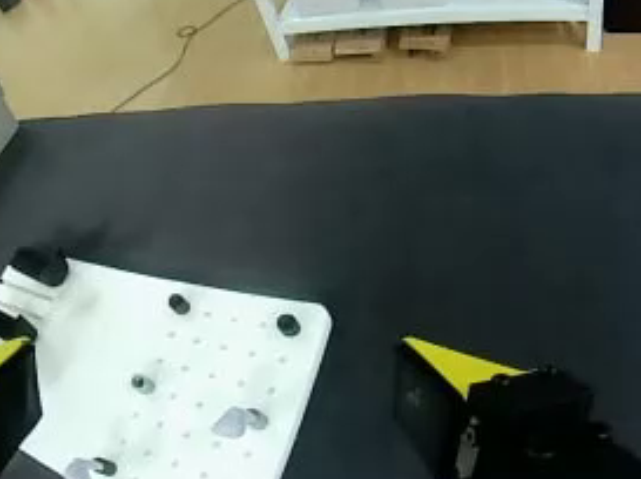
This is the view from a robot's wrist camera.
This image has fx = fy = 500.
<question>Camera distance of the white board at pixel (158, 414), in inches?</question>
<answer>The camera is 11.1 in from the white board at pixel (158, 414).</answer>
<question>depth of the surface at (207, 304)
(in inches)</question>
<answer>Depth: 12.7 in.</answer>
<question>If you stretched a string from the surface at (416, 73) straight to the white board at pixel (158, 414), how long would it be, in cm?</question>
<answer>Just about 150.0 cm.</answer>
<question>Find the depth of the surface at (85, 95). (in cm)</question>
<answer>Roughly 207.0 cm from the viewpoint.</answer>
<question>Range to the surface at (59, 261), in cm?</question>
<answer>Roughly 34.8 cm.</answer>
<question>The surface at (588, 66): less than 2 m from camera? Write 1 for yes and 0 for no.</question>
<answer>1</answer>
